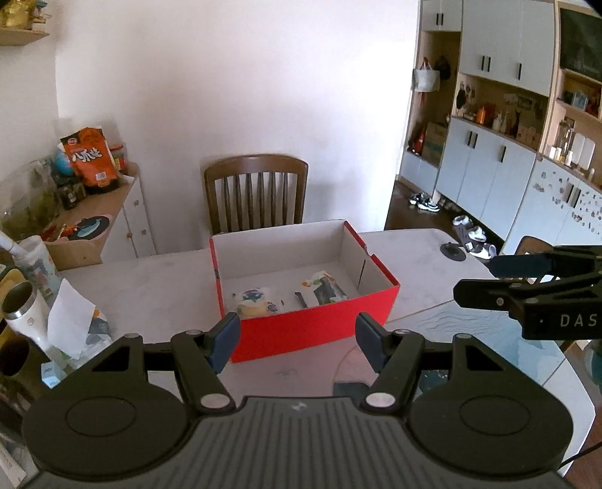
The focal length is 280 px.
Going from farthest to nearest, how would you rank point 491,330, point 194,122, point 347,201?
1. point 347,201
2. point 194,122
3. point 491,330

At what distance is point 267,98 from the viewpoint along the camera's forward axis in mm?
1041

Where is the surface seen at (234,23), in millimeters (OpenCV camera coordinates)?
(-249, -881, 809)

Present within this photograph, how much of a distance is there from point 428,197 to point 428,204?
4.91 inches

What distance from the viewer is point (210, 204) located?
1162 mm

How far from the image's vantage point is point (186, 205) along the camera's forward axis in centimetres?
120.5

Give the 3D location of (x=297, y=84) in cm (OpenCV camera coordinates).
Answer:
(-0.6, -69.8, 103.6)

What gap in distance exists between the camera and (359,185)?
1429 mm

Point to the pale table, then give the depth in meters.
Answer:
[150,285], 0.536 meters

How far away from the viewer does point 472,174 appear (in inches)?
82.95

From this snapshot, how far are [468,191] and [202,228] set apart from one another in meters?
2.254

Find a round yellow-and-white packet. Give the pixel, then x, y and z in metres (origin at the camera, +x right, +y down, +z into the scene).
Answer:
(254, 301), at (-0.075, 0.084, 0.466)

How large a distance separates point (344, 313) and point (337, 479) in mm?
385

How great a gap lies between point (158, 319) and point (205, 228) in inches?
34.93

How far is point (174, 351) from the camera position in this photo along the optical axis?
8.4 cm

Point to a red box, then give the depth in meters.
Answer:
(312, 331), 0.419 meters

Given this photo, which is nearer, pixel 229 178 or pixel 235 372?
pixel 235 372

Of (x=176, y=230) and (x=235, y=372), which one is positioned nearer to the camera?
(x=235, y=372)

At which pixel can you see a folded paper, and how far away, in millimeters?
(71, 323), 331 millimeters

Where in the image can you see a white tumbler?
(22, 312)

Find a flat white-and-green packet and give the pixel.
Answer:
(323, 289)

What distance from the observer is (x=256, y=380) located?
1.292 ft

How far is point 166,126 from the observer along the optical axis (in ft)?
3.200
